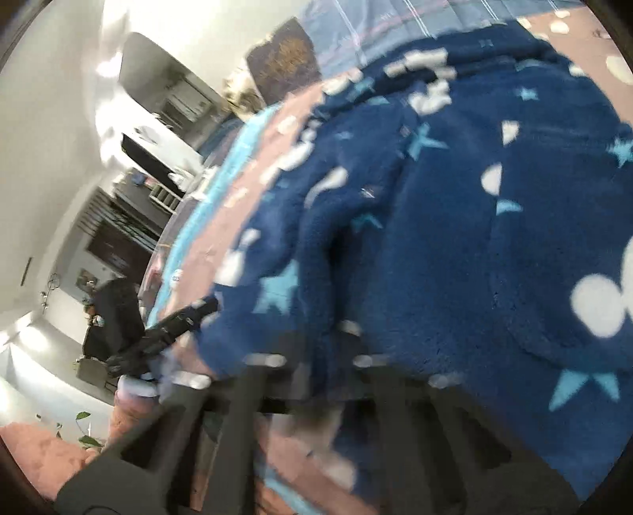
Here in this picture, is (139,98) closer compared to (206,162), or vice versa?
(206,162)

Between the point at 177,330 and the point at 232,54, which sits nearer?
the point at 177,330

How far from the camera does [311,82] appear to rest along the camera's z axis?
99.7cm

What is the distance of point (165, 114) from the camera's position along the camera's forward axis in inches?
110.81

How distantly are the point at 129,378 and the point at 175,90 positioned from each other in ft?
13.582

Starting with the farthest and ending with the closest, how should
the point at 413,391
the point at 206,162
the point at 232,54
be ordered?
the point at 232,54, the point at 206,162, the point at 413,391

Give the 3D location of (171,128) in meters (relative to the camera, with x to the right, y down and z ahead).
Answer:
(-1.957, -1.653, 2.543)

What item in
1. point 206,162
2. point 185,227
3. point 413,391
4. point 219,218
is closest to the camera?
point 413,391

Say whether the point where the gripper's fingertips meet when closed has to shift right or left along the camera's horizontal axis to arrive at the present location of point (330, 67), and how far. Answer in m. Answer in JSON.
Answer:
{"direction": "right", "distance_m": 0.068}

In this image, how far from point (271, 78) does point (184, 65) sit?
0.997 m

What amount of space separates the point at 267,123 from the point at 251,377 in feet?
2.929

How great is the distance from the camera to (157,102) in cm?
255.6

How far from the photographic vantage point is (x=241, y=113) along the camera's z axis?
128.0 centimetres

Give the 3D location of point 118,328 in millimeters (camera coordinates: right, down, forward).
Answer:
(-240, 94, 211)

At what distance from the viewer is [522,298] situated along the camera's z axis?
0.263 feet

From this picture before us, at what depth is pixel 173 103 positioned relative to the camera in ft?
9.192

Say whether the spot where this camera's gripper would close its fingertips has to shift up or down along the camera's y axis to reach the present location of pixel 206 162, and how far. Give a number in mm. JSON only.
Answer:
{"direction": "up", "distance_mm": 467}

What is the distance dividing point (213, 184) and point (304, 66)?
77.8cm

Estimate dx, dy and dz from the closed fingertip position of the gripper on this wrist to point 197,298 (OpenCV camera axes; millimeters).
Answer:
(-228, 54, 289)

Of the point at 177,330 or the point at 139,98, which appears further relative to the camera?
the point at 139,98

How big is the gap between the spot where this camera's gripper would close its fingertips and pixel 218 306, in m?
0.187

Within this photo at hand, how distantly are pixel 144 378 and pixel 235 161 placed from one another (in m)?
0.769

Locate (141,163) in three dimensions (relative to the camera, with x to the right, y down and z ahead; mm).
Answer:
(-2840, -1409, 2999)

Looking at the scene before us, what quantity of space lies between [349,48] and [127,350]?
1.226 m

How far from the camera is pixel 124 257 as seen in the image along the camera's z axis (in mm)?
3903

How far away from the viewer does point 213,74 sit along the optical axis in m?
1.380

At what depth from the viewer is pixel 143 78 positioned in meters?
2.015
